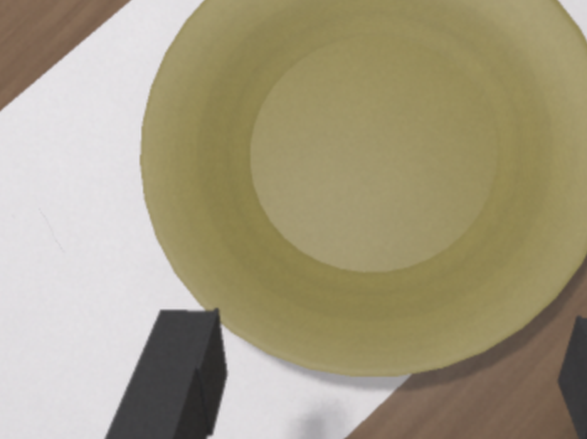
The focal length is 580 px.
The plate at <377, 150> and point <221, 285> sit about 8.1 centimetres from each other.
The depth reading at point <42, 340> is 24.4 centimetres.
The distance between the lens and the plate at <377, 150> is 23.1 centimetres.
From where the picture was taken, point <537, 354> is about 20.9 centimetres away.
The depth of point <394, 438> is 21.2 centimetres.
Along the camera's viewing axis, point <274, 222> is 23.3 centimetres out.
